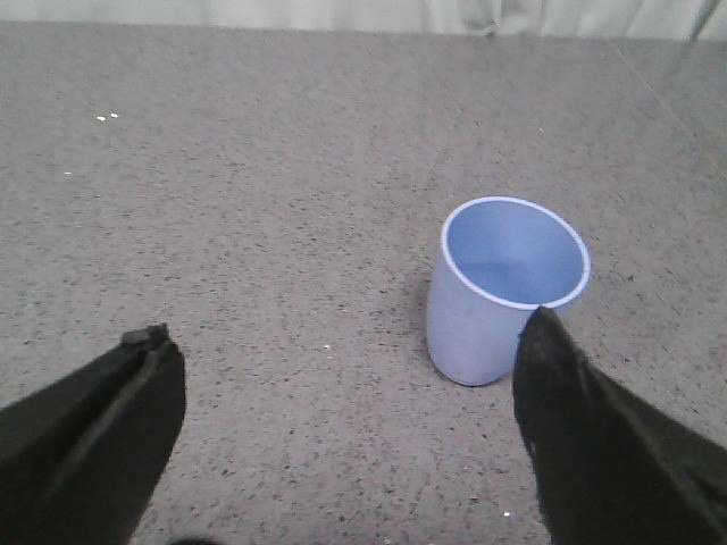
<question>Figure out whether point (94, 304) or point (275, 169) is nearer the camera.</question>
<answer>point (94, 304)</answer>
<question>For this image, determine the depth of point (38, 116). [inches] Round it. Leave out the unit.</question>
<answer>20</answer>
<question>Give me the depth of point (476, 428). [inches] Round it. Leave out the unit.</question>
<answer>13</answer>
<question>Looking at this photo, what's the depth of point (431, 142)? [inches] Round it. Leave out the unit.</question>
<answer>21</answer>
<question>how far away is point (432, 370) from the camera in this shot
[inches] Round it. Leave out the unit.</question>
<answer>14</answer>
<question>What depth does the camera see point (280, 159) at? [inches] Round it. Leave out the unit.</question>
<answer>19</answer>
